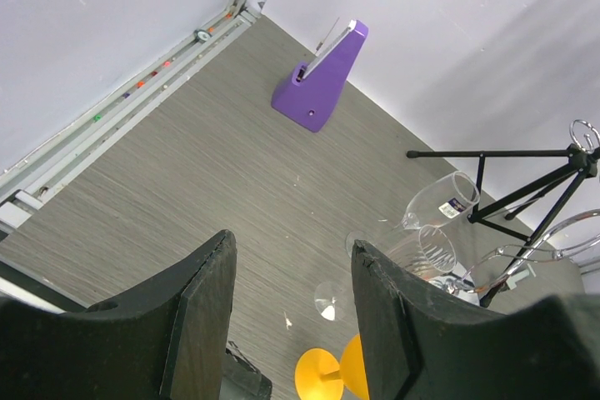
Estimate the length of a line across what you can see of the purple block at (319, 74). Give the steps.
Actual size ≈ 19.8 cm
Opposite edges: (292, 119), (352, 22)
Apparent size = √((352 - 292)² + (119 - 22)²) = 114 px
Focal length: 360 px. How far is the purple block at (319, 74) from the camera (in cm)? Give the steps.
Distance = focal length · actual size / apparent size = 360 · 19.8 / 114 = 62.5 cm
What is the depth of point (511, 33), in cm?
71.8
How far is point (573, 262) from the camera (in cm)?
103.4
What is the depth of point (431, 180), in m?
0.84
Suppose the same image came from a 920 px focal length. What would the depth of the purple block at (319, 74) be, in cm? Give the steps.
Distance = focal length · actual size / apparent size = 920 · 19.8 / 114 = 159.8 cm
